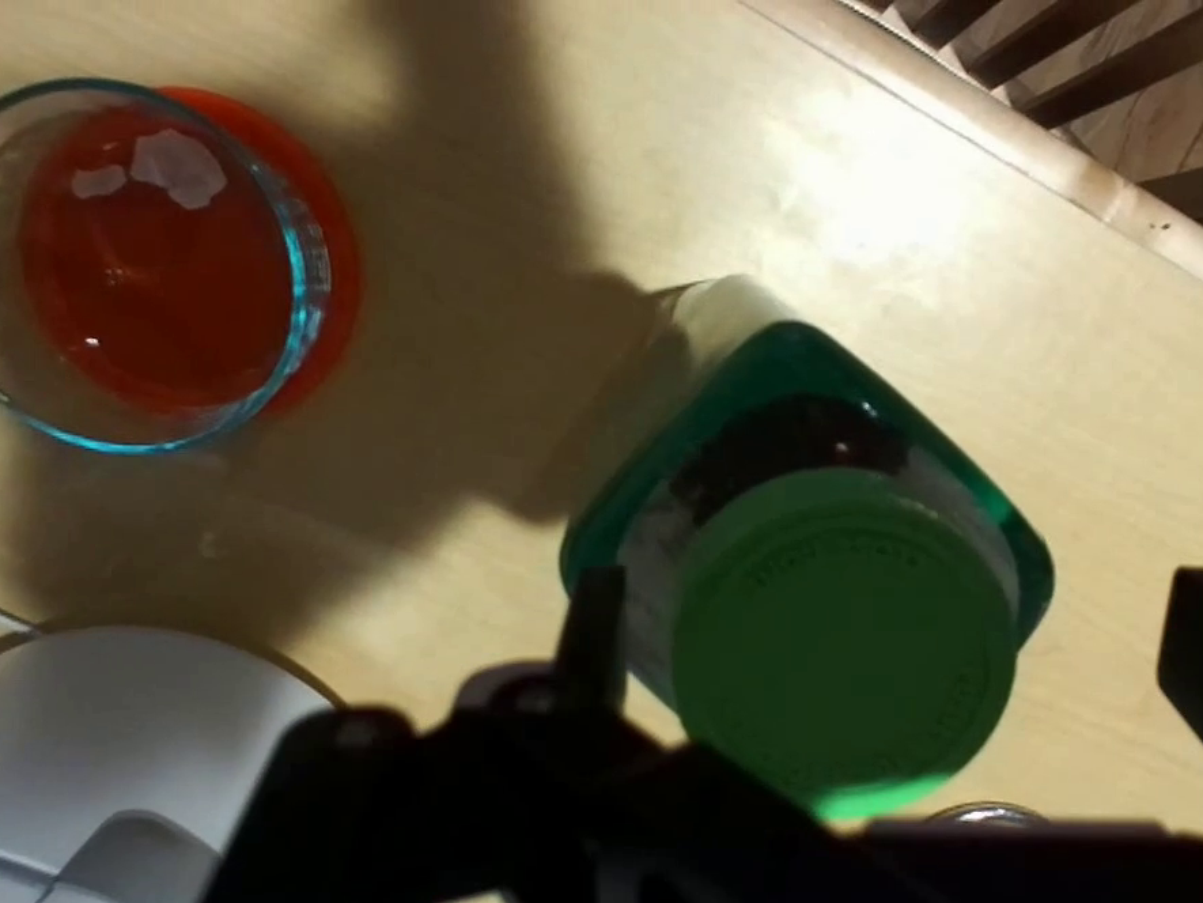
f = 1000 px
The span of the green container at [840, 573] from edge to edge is 8.1 cm.
